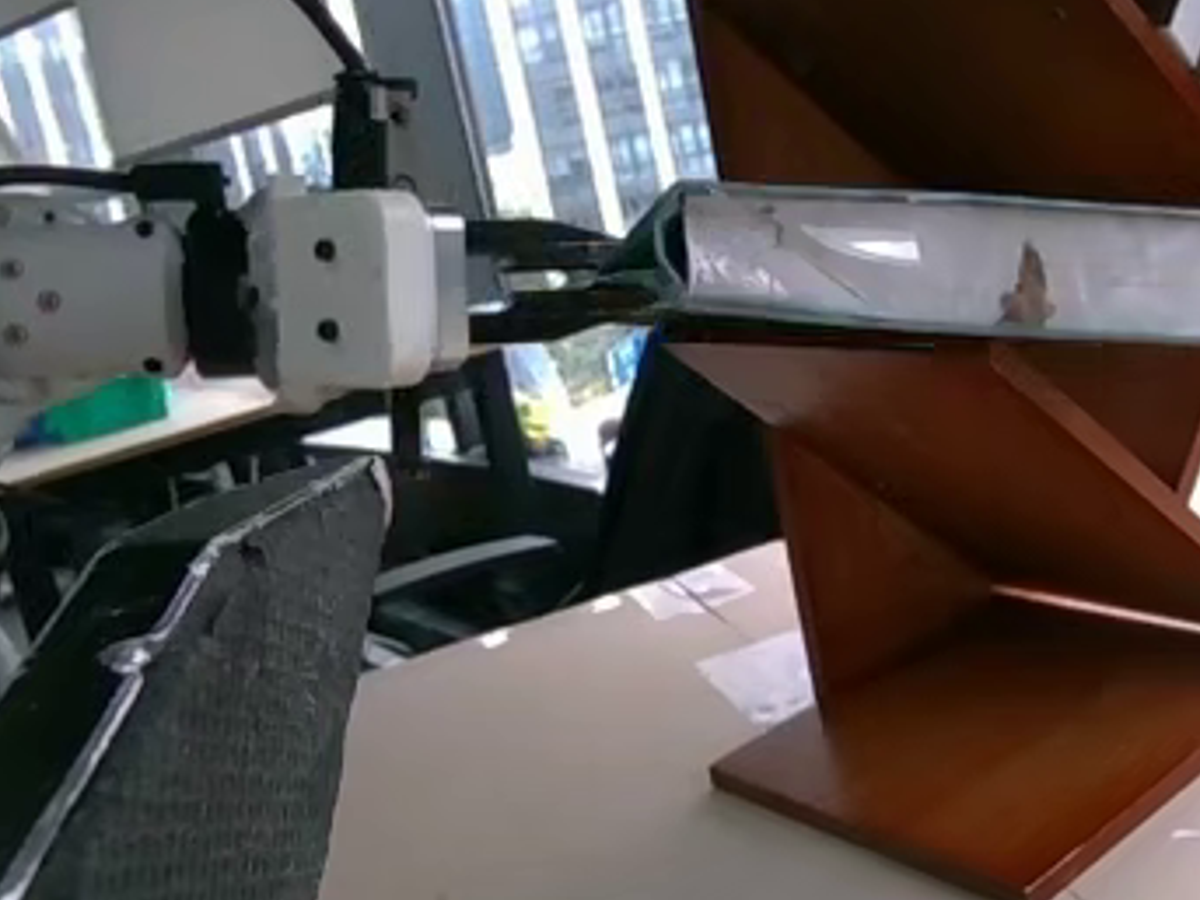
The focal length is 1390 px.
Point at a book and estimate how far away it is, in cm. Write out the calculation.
Location: (977, 260)
Edge pixels: (941, 334), (946, 194)
Apparent size = √((946 - 941)² + (334 - 194)²) = 140 px
Actual size ≈ 3.6 cm
Depth = focal length · actual size / apparent size = 1390 · 3.6 / 140 = 35.7 cm
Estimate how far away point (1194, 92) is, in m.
0.39
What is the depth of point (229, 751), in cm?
7.4
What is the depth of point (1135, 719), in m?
0.45
